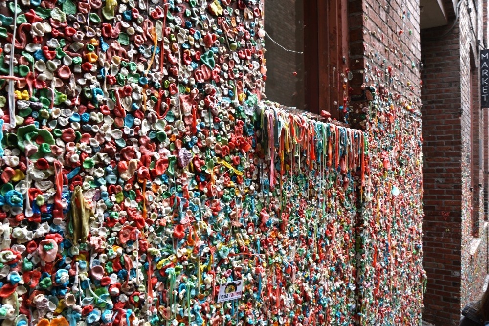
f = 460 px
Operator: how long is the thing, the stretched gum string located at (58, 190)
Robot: Around 0.142 m.
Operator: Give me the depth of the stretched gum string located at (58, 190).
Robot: Around 1.145 m.
